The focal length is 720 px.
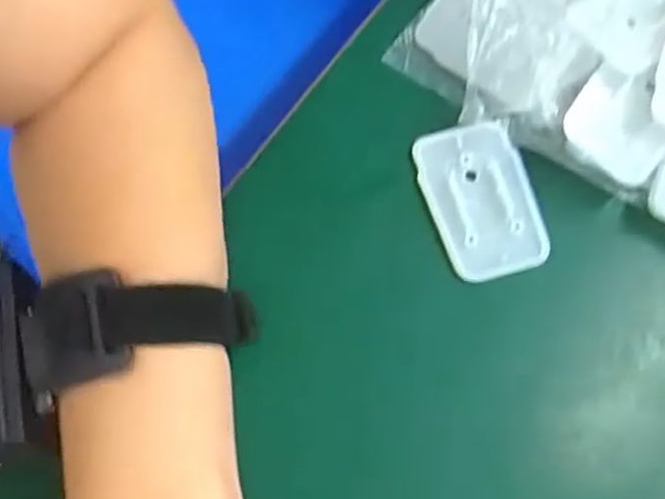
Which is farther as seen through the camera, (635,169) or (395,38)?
(395,38)

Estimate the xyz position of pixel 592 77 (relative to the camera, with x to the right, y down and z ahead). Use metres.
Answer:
(0.109, -0.072, 0.303)

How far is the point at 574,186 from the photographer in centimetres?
31.9

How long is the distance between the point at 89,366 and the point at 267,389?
0.386ft

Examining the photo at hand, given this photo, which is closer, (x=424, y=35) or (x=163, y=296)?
(x=163, y=296)

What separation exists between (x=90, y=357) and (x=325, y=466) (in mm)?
140

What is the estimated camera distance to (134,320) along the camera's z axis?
0.755ft

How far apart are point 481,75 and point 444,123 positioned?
0.026 m

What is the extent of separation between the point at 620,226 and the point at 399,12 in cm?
14.1

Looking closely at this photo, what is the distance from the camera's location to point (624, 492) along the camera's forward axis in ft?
1.021

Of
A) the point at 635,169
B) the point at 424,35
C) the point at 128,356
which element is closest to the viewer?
the point at 128,356

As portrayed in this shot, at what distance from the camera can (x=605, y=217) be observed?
1.037 feet

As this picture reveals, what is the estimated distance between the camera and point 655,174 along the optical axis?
301 millimetres

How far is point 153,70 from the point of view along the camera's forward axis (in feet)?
0.812

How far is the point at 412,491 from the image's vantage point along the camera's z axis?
324mm

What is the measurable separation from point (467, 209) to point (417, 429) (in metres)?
0.104

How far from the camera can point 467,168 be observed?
0.316 meters

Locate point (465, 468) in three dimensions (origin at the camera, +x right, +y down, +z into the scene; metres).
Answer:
(0.061, 0.100, 0.326)

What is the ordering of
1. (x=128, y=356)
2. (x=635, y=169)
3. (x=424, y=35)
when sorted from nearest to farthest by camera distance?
(x=128, y=356)
(x=635, y=169)
(x=424, y=35)

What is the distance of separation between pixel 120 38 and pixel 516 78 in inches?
6.59

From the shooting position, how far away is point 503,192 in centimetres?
31.2

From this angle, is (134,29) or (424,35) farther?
(424,35)

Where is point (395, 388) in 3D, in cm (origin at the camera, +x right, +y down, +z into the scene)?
(2.9, 6.4, 33.2)
